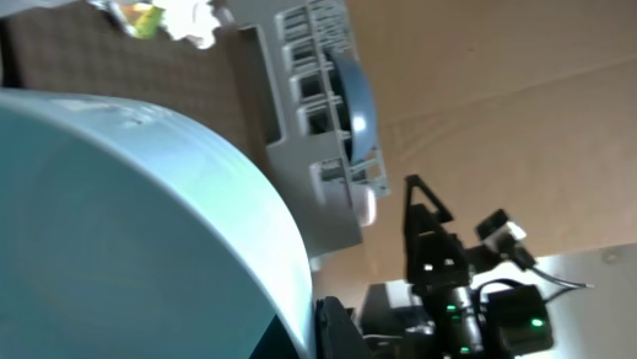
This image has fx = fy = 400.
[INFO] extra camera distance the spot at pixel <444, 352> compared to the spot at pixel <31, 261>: 36.5 cm
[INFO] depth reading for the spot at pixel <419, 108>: 100.3 cm
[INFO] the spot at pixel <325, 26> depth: 73.2 cm
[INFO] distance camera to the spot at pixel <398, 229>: 104.6 cm
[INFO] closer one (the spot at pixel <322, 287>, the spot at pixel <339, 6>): the spot at pixel <322, 287>
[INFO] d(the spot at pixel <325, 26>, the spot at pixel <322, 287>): 46.2 cm
